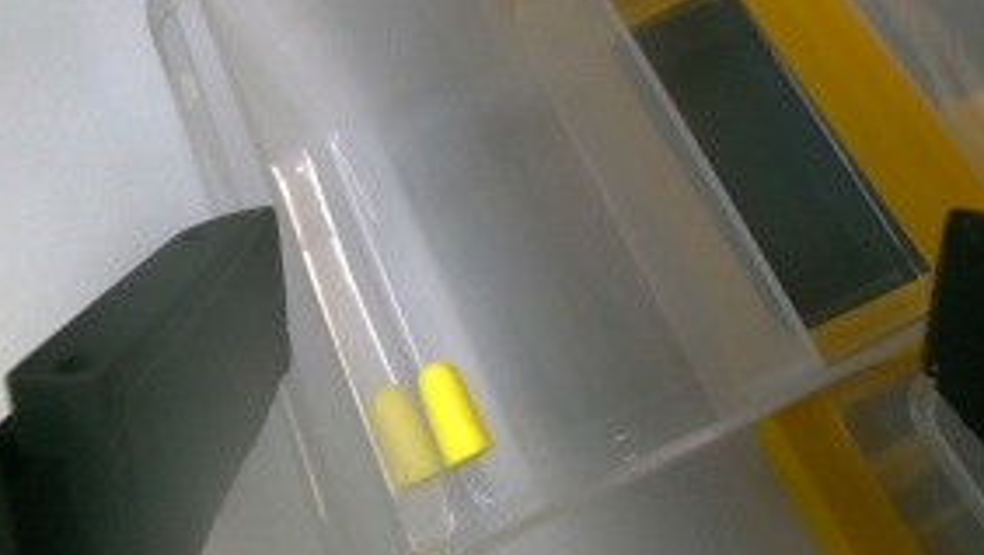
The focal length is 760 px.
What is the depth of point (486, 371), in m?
0.214
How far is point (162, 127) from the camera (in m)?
0.240
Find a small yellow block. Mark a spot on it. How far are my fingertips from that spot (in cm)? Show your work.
Where the fingertips would meet: pixel (596, 238), depth ≈ 11.2 cm
Small yellow block: pixel (458, 424), depth ≈ 17.5 cm
Ahead = object depth - fingertip depth = 17.5 - 11.2 = 6.3 cm
Right of the fingertips ≈ -2.7 cm
Down from the fingertips ≈ 4.6 cm
Total distance = sqrt(ahead^2 + right^2 + down^2) = sqrt(6.3^2 + (-2.7)^2 + 4.6^2) = 8.3 cm
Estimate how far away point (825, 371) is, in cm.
11.9
